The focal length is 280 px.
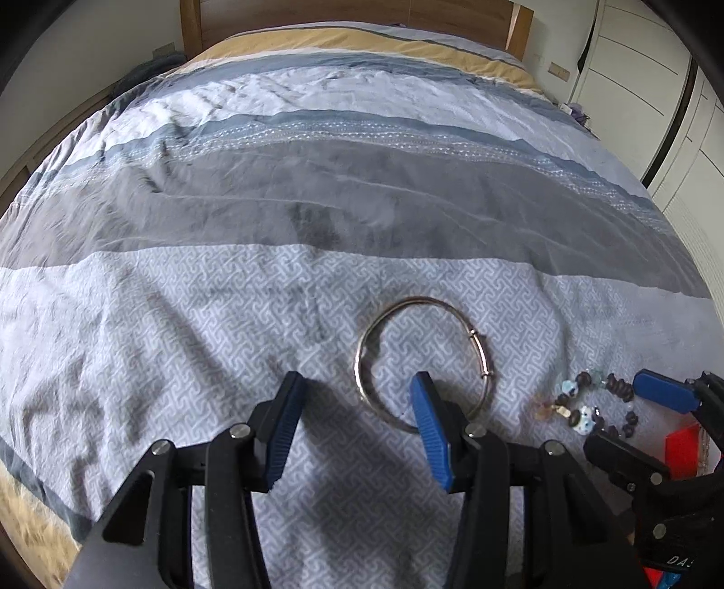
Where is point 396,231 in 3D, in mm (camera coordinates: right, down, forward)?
(23, -45, 166)

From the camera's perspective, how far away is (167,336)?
119 millimetres

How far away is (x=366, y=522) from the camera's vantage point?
88 mm

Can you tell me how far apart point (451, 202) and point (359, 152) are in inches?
3.82

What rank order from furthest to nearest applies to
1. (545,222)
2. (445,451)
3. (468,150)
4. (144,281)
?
1. (468,150)
2. (545,222)
3. (144,281)
4. (445,451)

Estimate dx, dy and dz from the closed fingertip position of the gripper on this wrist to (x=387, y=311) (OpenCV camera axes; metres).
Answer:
(0.015, -0.032, 0.009)

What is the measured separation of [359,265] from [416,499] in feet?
0.39

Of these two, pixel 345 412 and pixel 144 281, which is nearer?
pixel 345 412

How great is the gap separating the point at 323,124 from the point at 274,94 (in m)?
0.18

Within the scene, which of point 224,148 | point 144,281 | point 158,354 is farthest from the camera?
point 224,148

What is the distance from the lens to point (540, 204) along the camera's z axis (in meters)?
0.21

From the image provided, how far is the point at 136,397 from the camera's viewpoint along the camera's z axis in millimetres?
100

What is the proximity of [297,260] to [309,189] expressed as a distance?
68 mm

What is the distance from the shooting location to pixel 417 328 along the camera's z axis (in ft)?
0.45

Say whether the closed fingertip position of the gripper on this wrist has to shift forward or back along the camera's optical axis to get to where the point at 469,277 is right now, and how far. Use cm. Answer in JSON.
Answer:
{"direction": "forward", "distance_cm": 2.3}

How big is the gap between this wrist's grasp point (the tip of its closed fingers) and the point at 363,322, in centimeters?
2.7

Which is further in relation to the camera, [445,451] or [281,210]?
[281,210]

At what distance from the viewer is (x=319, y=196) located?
180 mm

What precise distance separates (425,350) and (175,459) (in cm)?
11.6

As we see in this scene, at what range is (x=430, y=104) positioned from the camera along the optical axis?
344 mm

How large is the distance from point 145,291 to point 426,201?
197mm

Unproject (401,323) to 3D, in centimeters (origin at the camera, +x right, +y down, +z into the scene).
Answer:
(2.2, 0.9, 13.9)

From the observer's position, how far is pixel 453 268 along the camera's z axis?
0.16 m

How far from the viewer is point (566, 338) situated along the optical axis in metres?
0.14

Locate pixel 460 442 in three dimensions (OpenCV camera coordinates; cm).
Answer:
(3.0, 4.1, 7.2)

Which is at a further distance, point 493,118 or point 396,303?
point 493,118

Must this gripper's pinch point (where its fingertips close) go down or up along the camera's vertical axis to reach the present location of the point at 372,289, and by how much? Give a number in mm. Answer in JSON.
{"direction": "up", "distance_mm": 43}
